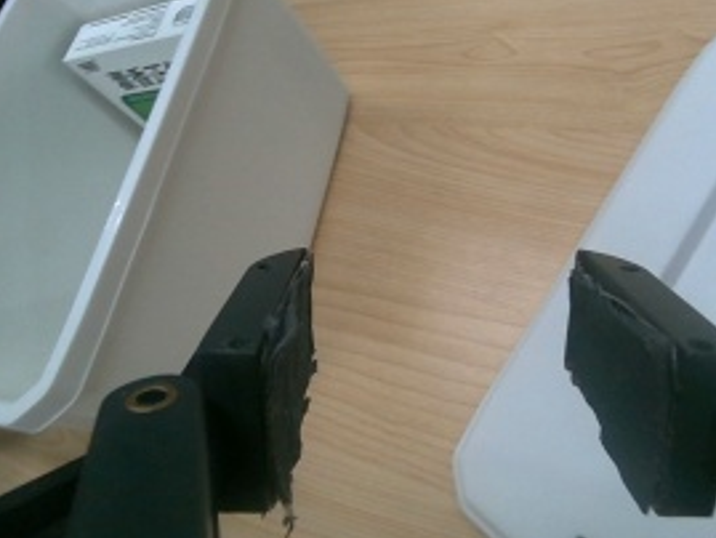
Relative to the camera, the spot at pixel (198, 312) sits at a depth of 25.3 centimetres.
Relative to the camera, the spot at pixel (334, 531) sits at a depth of 26.3 centimetres.
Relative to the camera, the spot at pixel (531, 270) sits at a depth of 26.3 centimetres.
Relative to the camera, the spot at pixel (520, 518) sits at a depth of 20.2 centimetres.
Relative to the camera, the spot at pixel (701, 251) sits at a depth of 20.8 centimetres.
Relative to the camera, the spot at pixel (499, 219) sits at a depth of 28.0 centimetres.
